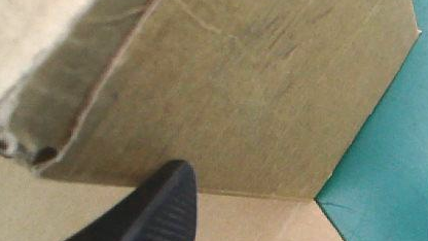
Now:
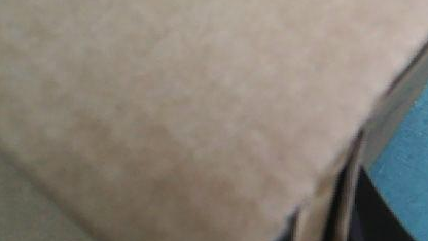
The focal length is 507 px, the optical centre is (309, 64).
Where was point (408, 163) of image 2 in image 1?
[423, 59]
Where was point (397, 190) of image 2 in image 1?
[416, 86]
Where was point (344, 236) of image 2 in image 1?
on the gripper
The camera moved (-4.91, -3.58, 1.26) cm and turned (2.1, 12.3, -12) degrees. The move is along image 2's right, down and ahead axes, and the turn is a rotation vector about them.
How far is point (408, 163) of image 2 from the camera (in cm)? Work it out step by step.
Match in image 1: (423, 59)
Lens distortion: small
Without the rotation = (423, 59) rotated by (-2.1, -12.3, 12) degrees = (310, 89)
Disparity in x = 310 - 408 = -98 px
Pixels from centre = 310 - 309 = 1 px
Depth = (focal length × move right - pixels from centre × move ahead) / disparity = (507 × (-4.91) - 1 × 1.26) / (-98) = (-2489.37 - 1.26) / (-98) = -2490.63 / (-98) = 25.4 cm
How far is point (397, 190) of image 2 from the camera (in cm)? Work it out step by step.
Match in image 1: (416, 86)
Lens distortion: small
Without the rotation = (416, 86) rotated by (-2.1, -12.3, 12) degrees = (298, 114)
Disparity in x = 298 - 397 = -99 px
Pixels from centre = 298 - 309 = -11 px
Depth = (focal length × move right - pixels from centre × move ahead) / disparity = (507 × (-4.91) - (-11) × 1.26) / (-99) = (-2489.37 - (-13.86)) / (-99) = -2475.51 / (-99) = 25.0 cm
